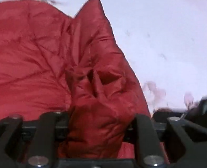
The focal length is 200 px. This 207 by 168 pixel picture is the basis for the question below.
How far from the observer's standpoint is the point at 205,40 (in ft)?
1.404

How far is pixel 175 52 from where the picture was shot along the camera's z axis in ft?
1.218

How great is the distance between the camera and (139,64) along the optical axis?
33.1 centimetres

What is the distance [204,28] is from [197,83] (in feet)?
0.818

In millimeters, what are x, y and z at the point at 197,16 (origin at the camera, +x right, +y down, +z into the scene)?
(293, -199, 530)

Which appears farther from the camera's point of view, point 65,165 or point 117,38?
point 117,38

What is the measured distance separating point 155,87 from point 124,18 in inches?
8.93

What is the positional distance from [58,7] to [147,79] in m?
0.293

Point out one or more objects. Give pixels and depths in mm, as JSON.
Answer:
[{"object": "bed", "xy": [193, 27], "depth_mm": 467}]

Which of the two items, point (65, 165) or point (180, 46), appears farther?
point (180, 46)

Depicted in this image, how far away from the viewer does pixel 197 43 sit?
0.410 meters

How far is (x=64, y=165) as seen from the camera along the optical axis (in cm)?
6.5

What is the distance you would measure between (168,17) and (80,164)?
1.665 feet

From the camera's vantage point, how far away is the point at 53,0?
0.473 meters

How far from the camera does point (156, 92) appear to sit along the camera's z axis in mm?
289

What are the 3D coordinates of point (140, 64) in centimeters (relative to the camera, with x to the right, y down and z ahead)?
(6.4, -3.2, 33.0)

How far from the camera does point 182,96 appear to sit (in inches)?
11.29
